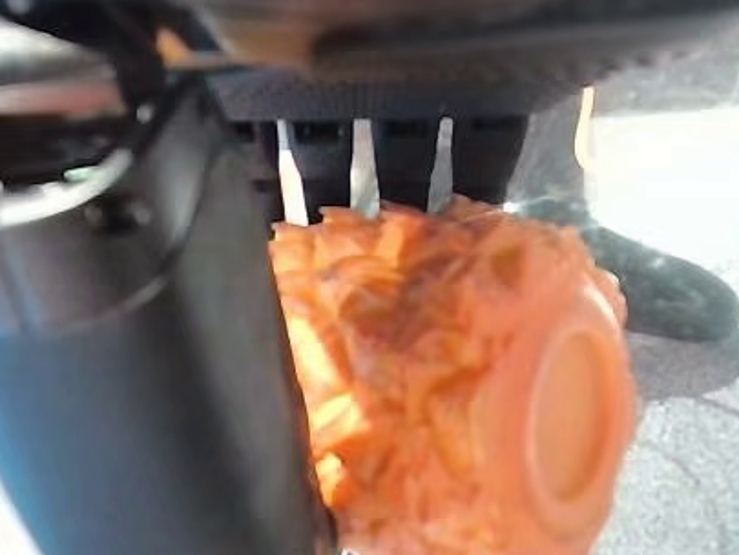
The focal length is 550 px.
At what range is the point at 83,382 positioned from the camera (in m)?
0.050

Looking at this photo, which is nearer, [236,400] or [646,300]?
[236,400]

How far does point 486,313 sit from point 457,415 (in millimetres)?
18

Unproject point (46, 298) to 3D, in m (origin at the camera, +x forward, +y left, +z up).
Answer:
(0.045, 0.027, -0.002)

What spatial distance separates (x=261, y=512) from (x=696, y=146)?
18.6 cm

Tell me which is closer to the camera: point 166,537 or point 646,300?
point 166,537

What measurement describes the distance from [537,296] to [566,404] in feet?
0.067

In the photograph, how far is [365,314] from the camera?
0.102 m

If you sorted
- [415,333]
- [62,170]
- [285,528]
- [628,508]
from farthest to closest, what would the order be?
[628,508] → [415,333] → [285,528] → [62,170]

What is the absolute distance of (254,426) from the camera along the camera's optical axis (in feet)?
0.205

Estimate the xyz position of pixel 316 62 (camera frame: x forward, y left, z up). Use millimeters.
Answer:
(60, 6, 23)

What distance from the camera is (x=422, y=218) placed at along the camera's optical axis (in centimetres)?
11.6

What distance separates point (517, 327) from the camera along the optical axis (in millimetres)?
96

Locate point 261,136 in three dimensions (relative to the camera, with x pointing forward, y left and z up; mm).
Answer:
(127, 26, 33)

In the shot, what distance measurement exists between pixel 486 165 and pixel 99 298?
0.092 metres

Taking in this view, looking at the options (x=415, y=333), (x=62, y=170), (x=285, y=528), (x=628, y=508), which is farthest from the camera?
(x=628, y=508)

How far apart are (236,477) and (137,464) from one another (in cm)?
1.1

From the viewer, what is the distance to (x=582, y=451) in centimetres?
10.3

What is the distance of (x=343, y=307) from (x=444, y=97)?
0.141 feet

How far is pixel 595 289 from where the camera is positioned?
0.107 m

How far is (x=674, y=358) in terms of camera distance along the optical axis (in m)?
0.170

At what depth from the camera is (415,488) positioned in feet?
0.304

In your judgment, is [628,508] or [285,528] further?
[628,508]
